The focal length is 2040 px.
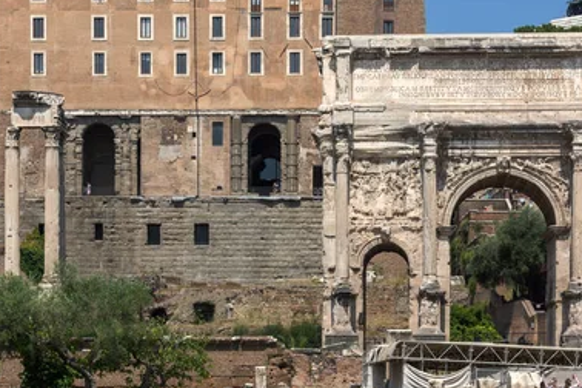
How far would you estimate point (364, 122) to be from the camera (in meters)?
57.5

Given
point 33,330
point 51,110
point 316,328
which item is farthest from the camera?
point 316,328

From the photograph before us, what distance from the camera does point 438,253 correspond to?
5708cm

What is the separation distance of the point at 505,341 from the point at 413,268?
14421 mm

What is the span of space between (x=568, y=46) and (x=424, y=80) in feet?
13.7

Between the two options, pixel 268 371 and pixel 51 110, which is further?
pixel 51 110

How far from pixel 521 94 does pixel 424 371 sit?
12692 mm

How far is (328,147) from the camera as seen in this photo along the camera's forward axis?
57.6 meters

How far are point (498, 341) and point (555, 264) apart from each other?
11009 millimetres

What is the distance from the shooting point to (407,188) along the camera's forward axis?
57.7 m

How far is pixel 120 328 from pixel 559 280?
14643mm

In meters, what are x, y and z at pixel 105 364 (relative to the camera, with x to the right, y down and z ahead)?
(-4.37, 4.00, 48.05)

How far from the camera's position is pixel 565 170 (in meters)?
57.5

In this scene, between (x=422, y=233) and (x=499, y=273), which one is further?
(x=499, y=273)

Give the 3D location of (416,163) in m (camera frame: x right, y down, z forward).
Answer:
(3.53, -0.84, 57.44)

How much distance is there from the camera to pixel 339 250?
57265 mm

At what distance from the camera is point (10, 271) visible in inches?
2415

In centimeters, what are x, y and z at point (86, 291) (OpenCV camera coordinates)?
(-493, 236, 4936)

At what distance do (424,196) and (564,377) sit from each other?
10.7 m

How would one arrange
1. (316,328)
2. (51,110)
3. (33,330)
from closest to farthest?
(33,330) → (51,110) → (316,328)

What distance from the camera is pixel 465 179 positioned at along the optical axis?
57649 mm

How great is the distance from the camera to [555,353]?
48.8 meters

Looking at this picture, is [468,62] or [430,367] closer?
[430,367]
